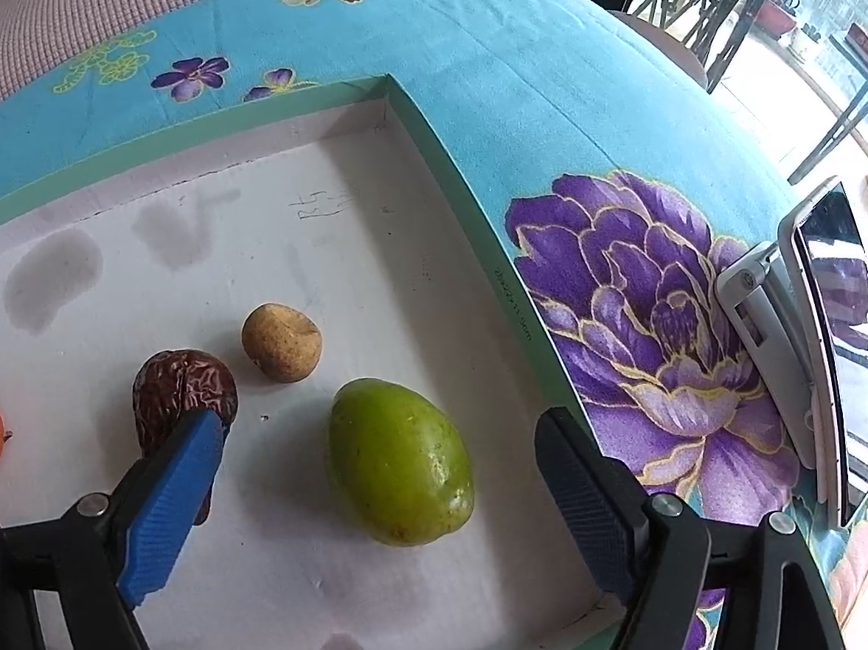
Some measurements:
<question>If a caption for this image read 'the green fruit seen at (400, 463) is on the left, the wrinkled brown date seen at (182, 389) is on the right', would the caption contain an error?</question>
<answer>yes</answer>
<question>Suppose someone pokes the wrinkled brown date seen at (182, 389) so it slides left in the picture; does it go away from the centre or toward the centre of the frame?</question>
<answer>away from the centre</answer>
